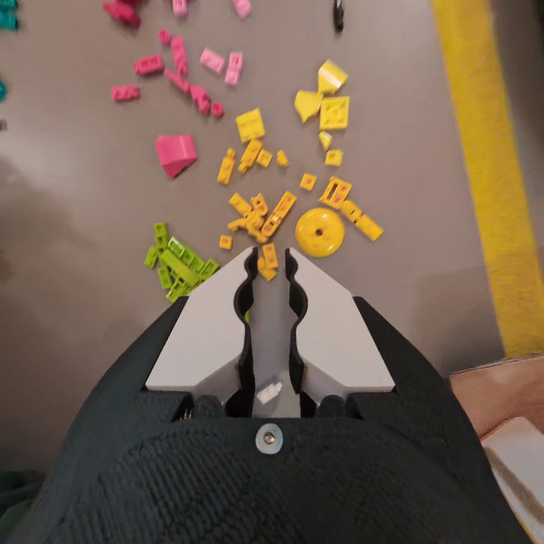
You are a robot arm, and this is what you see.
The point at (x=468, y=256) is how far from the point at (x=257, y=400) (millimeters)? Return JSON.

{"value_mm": 176}

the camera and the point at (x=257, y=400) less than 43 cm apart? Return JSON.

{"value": true}

